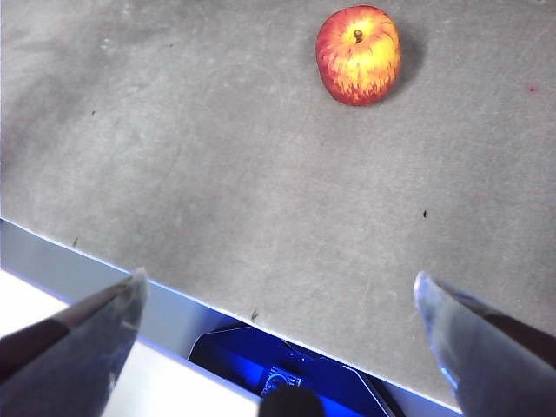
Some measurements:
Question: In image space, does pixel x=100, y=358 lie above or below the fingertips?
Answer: below

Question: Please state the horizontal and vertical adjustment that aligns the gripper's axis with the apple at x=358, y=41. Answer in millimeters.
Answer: right: 59 mm, up: 82 mm

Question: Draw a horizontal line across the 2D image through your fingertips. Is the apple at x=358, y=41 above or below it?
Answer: above

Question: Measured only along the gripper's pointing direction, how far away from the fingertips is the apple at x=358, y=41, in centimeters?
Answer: 23 cm

